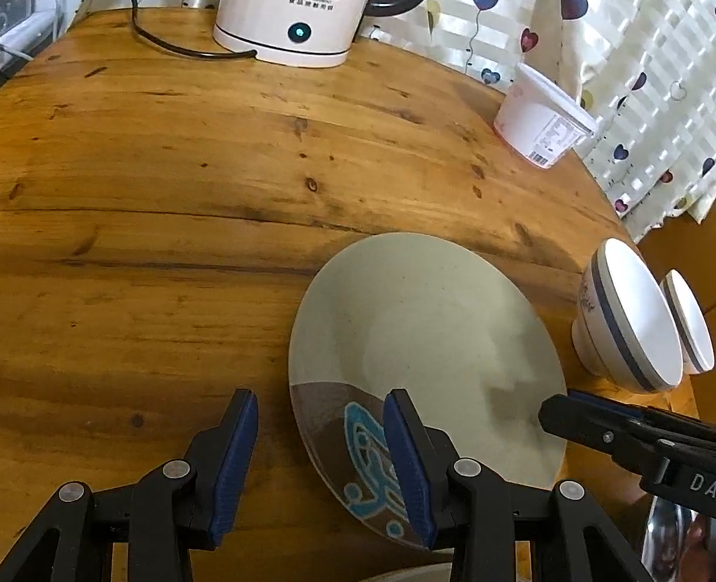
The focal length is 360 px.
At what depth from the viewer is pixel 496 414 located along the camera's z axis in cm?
16.1

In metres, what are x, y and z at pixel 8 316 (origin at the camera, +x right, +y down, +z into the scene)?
(-0.148, 0.009, 0.101)

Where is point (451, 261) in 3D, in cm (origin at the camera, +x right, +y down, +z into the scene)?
(5.0, -1.6, 18.7)

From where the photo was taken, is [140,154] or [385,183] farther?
[385,183]

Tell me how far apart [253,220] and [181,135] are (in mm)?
83

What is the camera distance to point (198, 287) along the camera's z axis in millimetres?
145

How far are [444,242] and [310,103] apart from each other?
6.43 inches

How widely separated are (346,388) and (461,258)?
0.097m

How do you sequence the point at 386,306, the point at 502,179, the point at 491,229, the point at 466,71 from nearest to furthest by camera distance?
the point at 386,306 → the point at 491,229 → the point at 502,179 → the point at 466,71

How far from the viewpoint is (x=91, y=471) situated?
0.091 metres

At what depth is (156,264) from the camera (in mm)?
143

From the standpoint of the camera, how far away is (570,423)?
143mm

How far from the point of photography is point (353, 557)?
112mm

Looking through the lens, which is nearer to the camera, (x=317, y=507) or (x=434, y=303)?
(x=317, y=507)

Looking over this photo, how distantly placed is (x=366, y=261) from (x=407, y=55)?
42.7 centimetres

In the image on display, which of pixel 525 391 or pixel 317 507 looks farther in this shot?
pixel 525 391

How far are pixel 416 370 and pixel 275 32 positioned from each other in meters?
0.300

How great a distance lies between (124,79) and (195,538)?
0.300m

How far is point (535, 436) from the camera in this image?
15.6 centimetres

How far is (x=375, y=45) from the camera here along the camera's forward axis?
415 millimetres

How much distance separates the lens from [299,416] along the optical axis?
11.8 cm

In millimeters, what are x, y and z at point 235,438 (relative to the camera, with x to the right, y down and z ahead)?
(-33, 40, 89)

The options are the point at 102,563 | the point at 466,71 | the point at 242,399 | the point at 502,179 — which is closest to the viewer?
the point at 102,563
